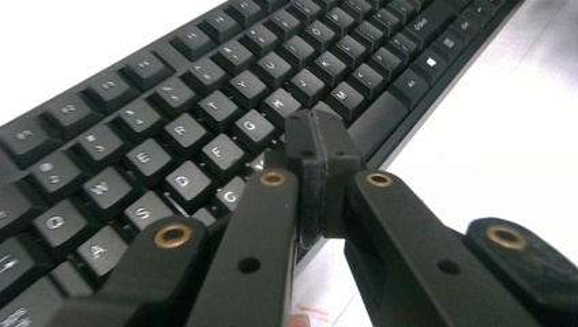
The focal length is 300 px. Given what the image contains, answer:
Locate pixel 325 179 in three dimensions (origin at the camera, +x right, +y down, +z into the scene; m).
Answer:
(0.010, 0.004, 0.085)

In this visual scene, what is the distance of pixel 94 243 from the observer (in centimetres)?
10.5

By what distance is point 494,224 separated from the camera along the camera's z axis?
6.5 centimetres

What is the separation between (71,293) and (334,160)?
99 mm

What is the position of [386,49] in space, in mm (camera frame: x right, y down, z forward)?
(57, -67, 174)

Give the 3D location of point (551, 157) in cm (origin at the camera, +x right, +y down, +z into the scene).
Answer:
(15.7, -0.4, 17.5)

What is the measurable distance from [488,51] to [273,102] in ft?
0.58

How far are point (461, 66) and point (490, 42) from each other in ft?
0.20

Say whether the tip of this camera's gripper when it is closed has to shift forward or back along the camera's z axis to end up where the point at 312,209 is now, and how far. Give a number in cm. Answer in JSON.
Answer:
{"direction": "back", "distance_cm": 2.0}

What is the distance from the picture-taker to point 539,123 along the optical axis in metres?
0.19

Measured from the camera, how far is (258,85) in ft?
0.47

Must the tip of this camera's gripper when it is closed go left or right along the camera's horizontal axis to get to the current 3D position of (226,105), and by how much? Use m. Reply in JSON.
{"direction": "left", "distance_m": 0.033}

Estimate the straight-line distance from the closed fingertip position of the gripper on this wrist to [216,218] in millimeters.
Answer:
43

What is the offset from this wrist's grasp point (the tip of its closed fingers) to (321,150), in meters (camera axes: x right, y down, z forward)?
(0.005, 0.001, -0.020)

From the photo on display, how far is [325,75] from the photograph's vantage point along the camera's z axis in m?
0.15

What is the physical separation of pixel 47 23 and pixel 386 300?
22.3cm

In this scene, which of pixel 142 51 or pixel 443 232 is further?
pixel 142 51

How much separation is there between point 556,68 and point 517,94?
50 millimetres

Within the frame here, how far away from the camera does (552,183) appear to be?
16.7 cm

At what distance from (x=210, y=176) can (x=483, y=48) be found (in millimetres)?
202

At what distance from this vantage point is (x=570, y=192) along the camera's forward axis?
16.5cm

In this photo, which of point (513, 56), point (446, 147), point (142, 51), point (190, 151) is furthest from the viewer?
point (513, 56)

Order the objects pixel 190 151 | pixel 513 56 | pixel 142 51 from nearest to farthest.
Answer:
pixel 190 151 < pixel 142 51 < pixel 513 56

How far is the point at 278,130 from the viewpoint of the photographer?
138 mm

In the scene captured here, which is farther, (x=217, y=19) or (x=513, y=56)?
(x=513, y=56)

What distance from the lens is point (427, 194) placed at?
154 mm

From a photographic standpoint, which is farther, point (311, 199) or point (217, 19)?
point (217, 19)
